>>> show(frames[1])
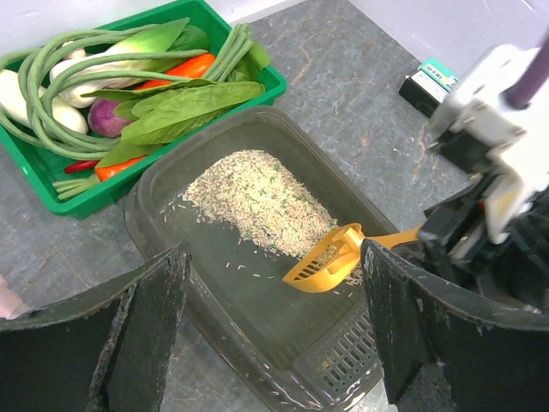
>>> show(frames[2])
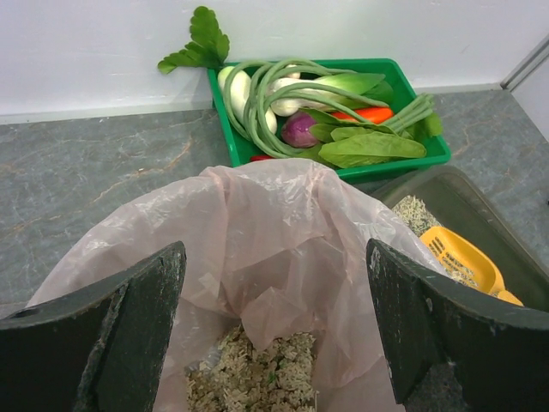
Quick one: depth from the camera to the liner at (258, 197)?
The liner at (258, 197) sits about 210 mm away.

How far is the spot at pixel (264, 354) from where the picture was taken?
Estimated at 391 mm.

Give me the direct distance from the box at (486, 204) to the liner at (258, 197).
About 418 mm, straight-line.

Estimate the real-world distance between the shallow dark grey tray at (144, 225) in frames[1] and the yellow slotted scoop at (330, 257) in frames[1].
Approximately 202 mm.

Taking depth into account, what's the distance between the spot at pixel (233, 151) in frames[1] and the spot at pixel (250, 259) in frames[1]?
163 mm

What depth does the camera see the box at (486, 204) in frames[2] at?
Roughly 486 mm.

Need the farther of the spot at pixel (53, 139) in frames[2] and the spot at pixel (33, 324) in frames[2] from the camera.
The spot at pixel (53, 139) in frames[2] lies farther out.

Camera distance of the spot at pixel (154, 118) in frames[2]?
The camera is 553 mm from the spot at pixel (154, 118) in frames[2].

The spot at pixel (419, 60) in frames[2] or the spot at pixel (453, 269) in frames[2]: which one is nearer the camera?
The spot at pixel (453, 269) in frames[2] is closer.

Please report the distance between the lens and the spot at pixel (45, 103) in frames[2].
That's 513 mm.

